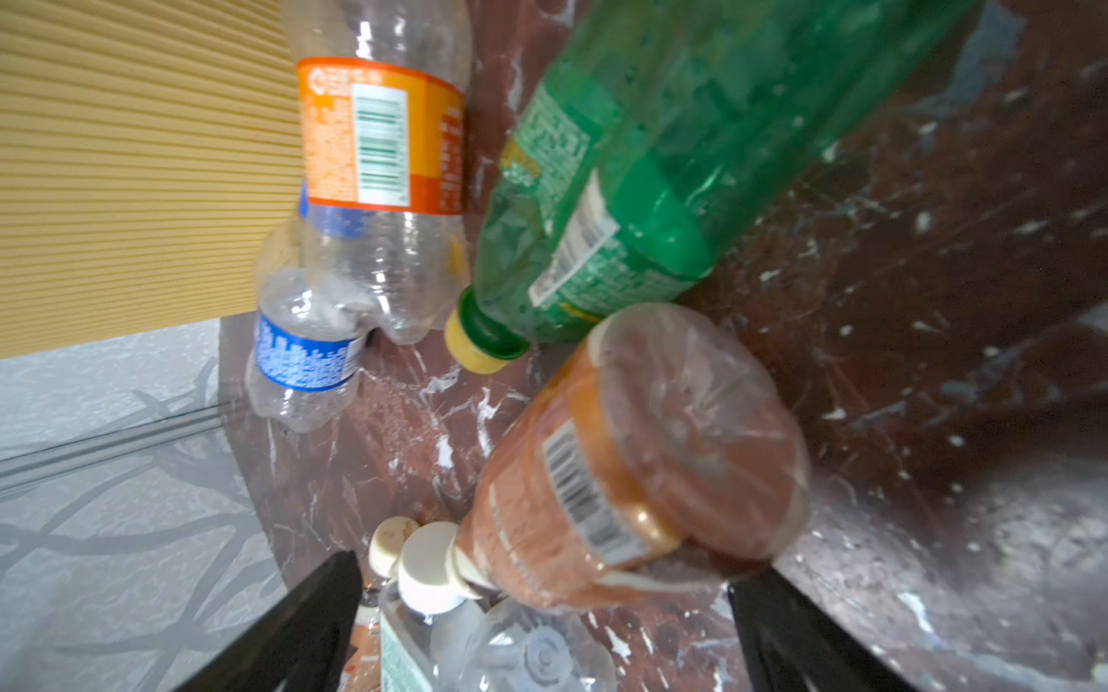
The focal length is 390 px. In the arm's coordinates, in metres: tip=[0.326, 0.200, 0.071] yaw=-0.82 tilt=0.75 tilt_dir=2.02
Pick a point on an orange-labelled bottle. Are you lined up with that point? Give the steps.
Orange-labelled bottle: pixel (377, 179)
Spot straight below the gripper: (535, 572)
Offset right in the picture ≈ -0.075 m
Offset up in the picture ≈ 0.090 m
Picture right, in the arm's axes = (cos(yaw), sin(yaw)) = (cos(-0.82), sin(-0.82)) = (0.682, -0.731)
Picture up, in the arm's axes = (-sin(yaw), cos(yaw)) = (0.731, 0.682)
Move = offset right × picture right + offset up × picture up = -0.075 × (0.682, -0.731) + 0.090 × (0.731, 0.682) = (0.015, 0.116) m
Goal = tip + move = (0.326, 0.200) + (0.015, 0.116) = (0.341, 0.316) m
Length of the move = √(0.015² + 0.116²) = 0.117 m
Lined up (within 0.02 m)? 0.117 ≥ 0.02, so no
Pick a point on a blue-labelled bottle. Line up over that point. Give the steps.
Blue-labelled bottle: pixel (299, 359)
Spot straight below the gripper: (535, 572)
Offset right in the picture ≈ -0.177 m
Offset up in the picture ≈ 0.014 m
Picture right, in the arm's axes = (cos(yaw), sin(yaw)) = (cos(-0.82), sin(-0.82)) = (0.682, -0.731)
Picture up, in the arm's axes = (-sin(yaw), cos(yaw)) = (0.731, 0.682)
Move = offset right × picture right + offset up × picture up = -0.177 × (0.682, -0.731) + 0.014 × (0.731, 0.682) = (-0.110, 0.139) m
Goal = tip + move = (0.326, 0.200) + (-0.110, 0.139) = (0.216, 0.339) m
Length of the move = √((-0.110)² + 0.139²) = 0.177 m
Lined up to begin with (within 0.02 m)? 0.177 ≥ 0.02, so no
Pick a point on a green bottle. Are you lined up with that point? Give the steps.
Green bottle: pixel (629, 179)
Spot straight below the gripper: (535, 572)
Offset right in the picture ≈ 0.011 m
Offset up in the picture ≈ 0.084 m
Picture right, in the arm's axes = (cos(yaw), sin(yaw)) = (cos(-0.82), sin(-0.82)) = (0.682, -0.731)
Picture up, in the arm's axes = (-sin(yaw), cos(yaw)) = (0.731, 0.682)
Move = offset right × picture right + offset up × picture up = 0.011 × (0.682, -0.731) + 0.084 × (0.731, 0.682) = (0.069, 0.049) m
Goal = tip + move = (0.326, 0.200) + (0.069, 0.049) = (0.395, 0.249) m
Length of the move = √(0.069² + 0.049²) = 0.085 m
Lined up (within 0.02 m)? 0.085 ≥ 0.02, so no
